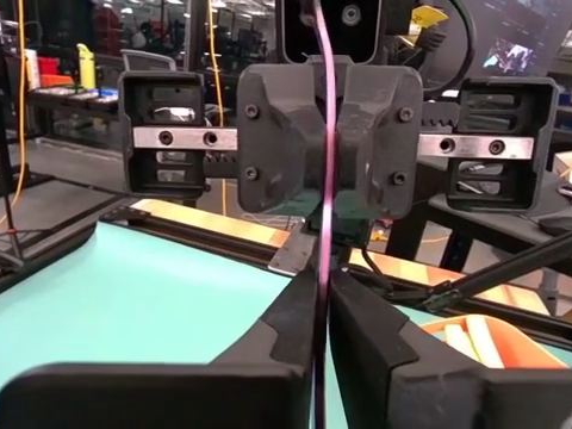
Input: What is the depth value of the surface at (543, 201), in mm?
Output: About 875 mm.
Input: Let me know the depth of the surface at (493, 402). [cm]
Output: Estimated at 3.5 cm.
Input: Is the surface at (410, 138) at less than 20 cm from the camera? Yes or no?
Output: yes
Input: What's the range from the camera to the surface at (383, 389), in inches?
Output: Around 2.4 in.
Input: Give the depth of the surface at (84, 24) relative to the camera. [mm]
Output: 3500 mm or so.
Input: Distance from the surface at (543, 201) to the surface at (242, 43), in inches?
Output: About 124.6 in.
